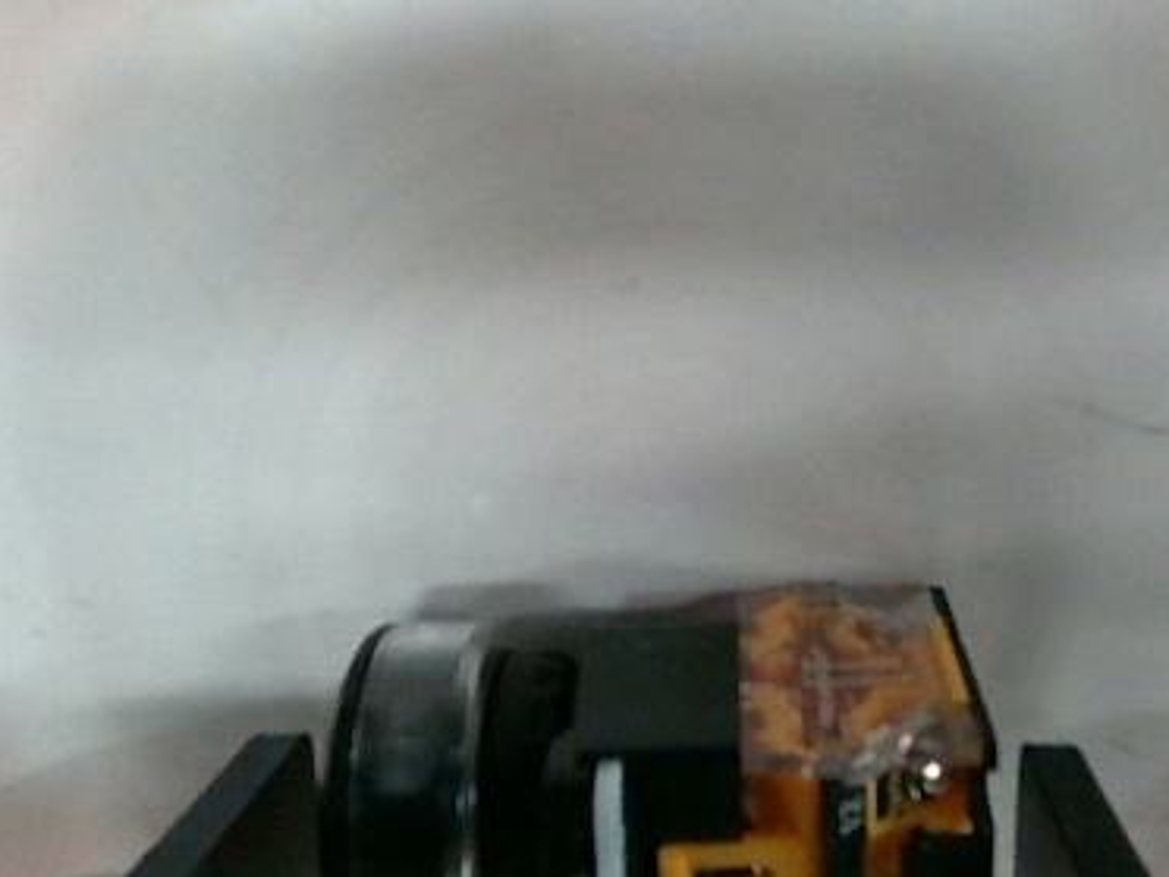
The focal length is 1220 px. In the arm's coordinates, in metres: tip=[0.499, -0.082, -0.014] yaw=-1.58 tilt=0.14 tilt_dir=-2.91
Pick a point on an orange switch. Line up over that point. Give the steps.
Orange switch: at (692, 799)
Going straight down, the gripper lands at: (678, 775)
Offset right in the picture ≈ 0.003 m
Offset up in the picture ≈ 0.027 m
Picture right, in the arm's axes = (cos(yaw), sin(yaw)) = (cos(-1.58), sin(-1.58)) = (-0.009, -1.000)
Picture up, in the arm's axes = (-sin(yaw), cos(yaw)) = (1.000, -0.009)
Move = offset right × picture right + offset up × picture up = 0.003 × (-0.009, -1.000) + 0.027 × (1.000, -0.009) = (0.027, -0.003) m
Goal = tip + move = (0.499, -0.082) + (0.027, -0.003) = (0.526, -0.085) m
Distance to move = √(0.027² + (-0.003)²) = 0.027 m
Already lined up (within 0.02 m)? 0.027 ≥ 0.02, so no
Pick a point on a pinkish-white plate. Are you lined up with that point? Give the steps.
Pinkish-white plate: at (661, 42)
Going straight down, the gripper lands at: (678, 775)
Offset right in the picture ≈ 0.001 m
Offset up in the picture ≈ 0.096 m
Picture right, in the arm's axes = (cos(yaw), sin(yaw)) = (cos(-1.58), sin(-1.58)) = (-0.009, -1.000)
Picture up, in the arm's axes = (-sin(yaw), cos(yaw)) = (1.000, -0.009)
Move = offset right × picture right + offset up × picture up = 0.001 × (-0.009, -1.000) + 0.096 × (1.000, -0.009) = (0.096, -0.002) m
Goal = tip + move = (0.499, -0.082) + (0.096, -0.002) = (0.595, -0.084) m
Distance to move = √(0.096² + (-0.002)²) = 0.096 m
Lined up (within 0.02 m)? 0.096 ≥ 0.02, so no
